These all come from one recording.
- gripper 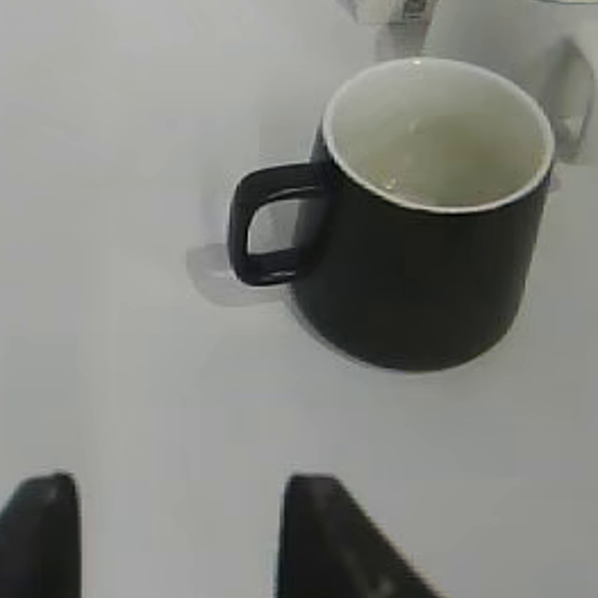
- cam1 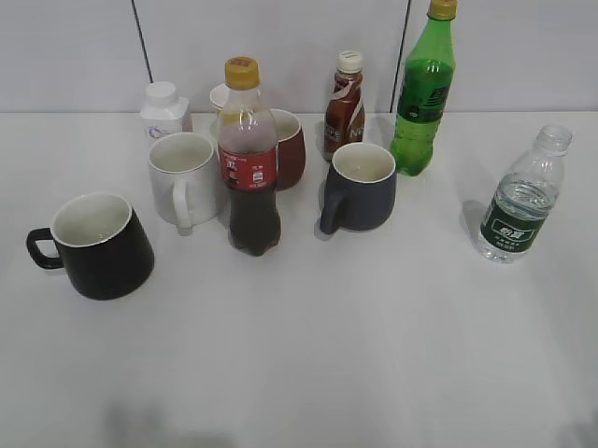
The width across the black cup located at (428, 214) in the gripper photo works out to 4.0 inches.
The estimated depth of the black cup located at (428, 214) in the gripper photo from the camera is 14.6 inches.
